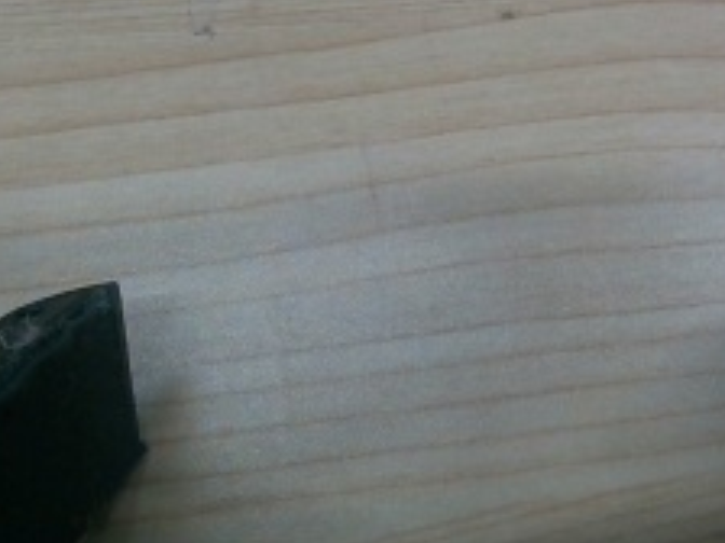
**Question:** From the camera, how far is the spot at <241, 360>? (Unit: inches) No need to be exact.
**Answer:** In this image, the depth of the spot at <241, 360> is roughly 4 inches.

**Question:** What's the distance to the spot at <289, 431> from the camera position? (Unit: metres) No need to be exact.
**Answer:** The distance from the camera to the spot at <289, 431> is 0.10 metres.

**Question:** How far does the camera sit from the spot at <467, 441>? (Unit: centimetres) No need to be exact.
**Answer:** The spot at <467, 441> is at a depth of 9 centimetres.

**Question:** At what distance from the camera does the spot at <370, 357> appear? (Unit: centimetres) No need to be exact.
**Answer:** The distance between the lens and the spot at <370, 357> is 10 centimetres.

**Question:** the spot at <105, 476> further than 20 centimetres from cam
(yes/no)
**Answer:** No.

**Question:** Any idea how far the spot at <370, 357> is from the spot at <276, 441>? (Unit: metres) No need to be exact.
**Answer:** The spot at <370, 357> and the spot at <276, 441> are 0.02 metres apart.

